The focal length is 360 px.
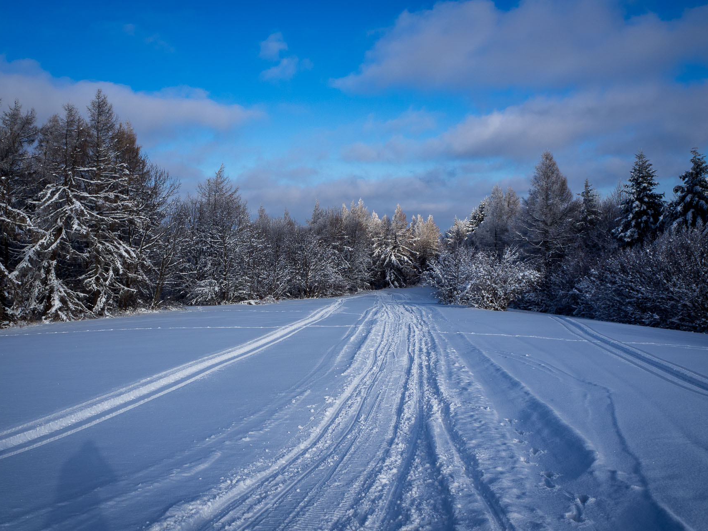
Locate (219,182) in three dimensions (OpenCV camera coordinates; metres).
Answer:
(-10.30, -6.33, 27.16)

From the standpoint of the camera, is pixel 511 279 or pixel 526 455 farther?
pixel 511 279

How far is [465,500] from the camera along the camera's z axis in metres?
2.81

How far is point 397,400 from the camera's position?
499 centimetres

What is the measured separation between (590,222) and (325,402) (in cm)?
3356

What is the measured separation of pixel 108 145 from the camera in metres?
17.4

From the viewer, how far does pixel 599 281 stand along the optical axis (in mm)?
16870

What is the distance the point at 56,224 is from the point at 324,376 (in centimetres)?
1557

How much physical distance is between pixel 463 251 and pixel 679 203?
13.6 metres

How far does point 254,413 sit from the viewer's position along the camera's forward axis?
4.45 metres

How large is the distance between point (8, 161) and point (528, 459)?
72.2 ft

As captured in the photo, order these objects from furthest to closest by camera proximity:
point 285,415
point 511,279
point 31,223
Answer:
point 511,279 > point 31,223 > point 285,415

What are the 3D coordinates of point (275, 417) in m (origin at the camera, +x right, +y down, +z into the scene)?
(-0.95, 1.83, 4.33)

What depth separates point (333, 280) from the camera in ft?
119

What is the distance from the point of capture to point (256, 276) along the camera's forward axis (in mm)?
28537

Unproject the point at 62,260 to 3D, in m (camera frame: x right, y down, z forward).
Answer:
(-14.23, -0.25, 17.08)

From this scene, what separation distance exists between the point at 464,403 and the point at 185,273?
23.4 meters

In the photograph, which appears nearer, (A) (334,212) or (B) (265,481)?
(B) (265,481)

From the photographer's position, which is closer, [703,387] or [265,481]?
[265,481]

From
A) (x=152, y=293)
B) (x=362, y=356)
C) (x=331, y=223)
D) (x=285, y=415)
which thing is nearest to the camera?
(x=285, y=415)

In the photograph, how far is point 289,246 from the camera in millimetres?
36401

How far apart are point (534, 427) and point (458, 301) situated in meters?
17.6

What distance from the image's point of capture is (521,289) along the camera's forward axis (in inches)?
760
